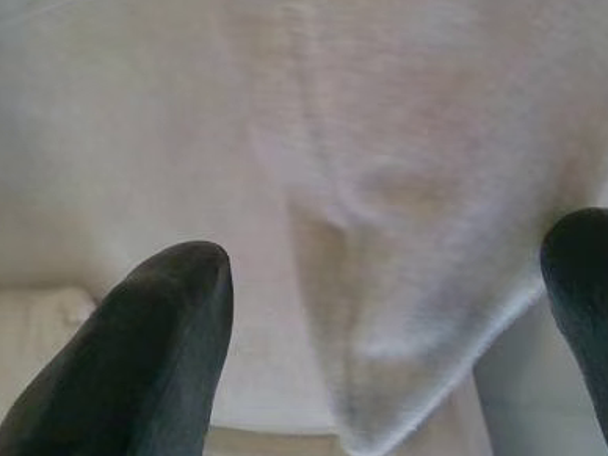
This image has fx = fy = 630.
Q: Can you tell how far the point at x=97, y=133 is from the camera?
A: about 31.6 centimetres
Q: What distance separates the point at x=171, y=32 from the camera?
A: about 25.5 centimetres
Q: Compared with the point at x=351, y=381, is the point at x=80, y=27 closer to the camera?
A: no
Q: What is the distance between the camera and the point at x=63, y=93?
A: about 31.1 centimetres
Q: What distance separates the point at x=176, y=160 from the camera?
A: about 30.2 centimetres
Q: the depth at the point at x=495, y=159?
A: about 8.9 centimetres
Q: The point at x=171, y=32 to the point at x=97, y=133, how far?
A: about 8.5 centimetres
